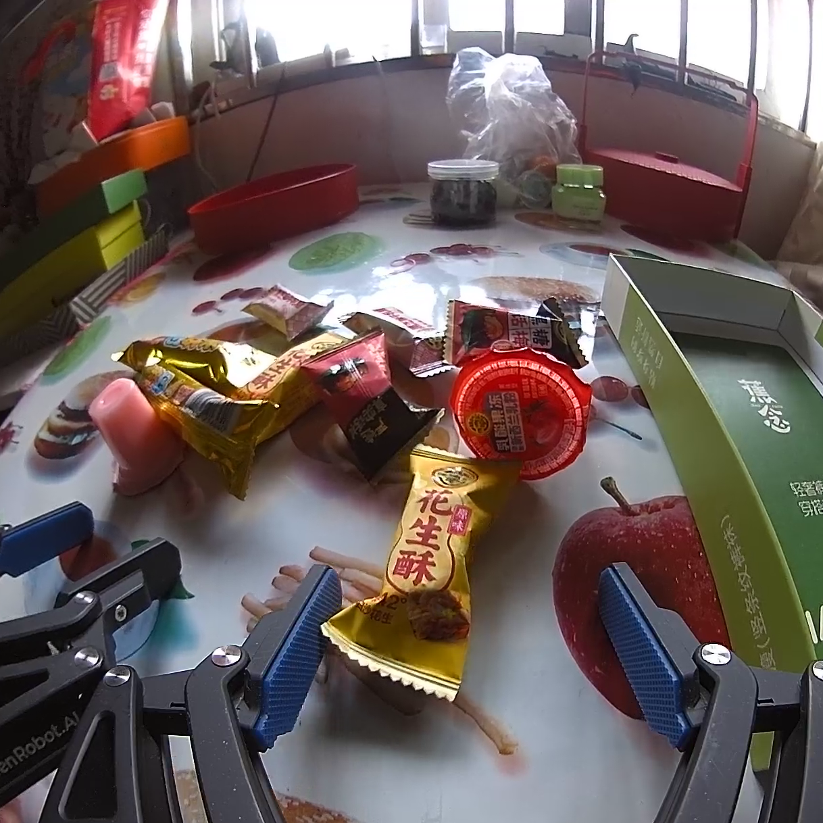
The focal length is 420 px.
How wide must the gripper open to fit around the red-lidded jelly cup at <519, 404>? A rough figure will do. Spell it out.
five centimetres
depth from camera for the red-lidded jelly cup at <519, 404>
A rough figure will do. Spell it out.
thirteen centimetres
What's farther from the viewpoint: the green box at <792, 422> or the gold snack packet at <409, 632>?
the green box
